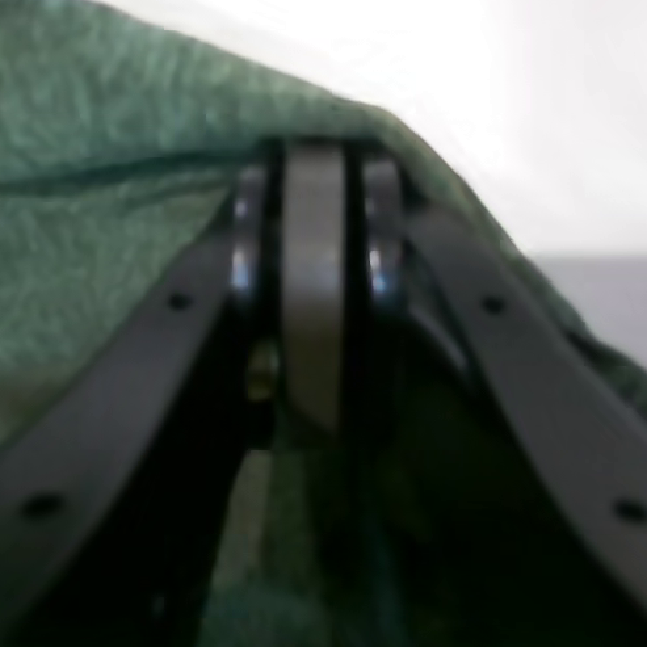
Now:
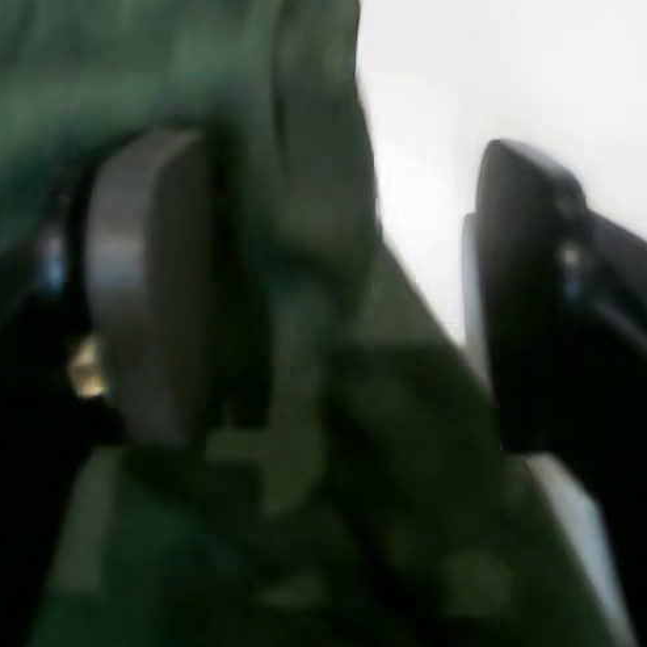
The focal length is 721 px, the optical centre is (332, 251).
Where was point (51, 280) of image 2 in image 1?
on the gripper
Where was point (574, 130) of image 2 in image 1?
out of view
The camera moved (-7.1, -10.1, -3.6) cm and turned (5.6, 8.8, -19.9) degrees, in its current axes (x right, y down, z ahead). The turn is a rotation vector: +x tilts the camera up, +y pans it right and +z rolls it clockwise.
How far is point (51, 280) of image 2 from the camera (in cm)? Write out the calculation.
Same point in image 1: it moves with the camera, so can't triangulate
Depth by eye ≈ 8.5 cm
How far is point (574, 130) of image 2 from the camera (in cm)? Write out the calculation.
Same point in image 1: out of view, so can't triangulate
Depth by eye ≈ 16.3 cm
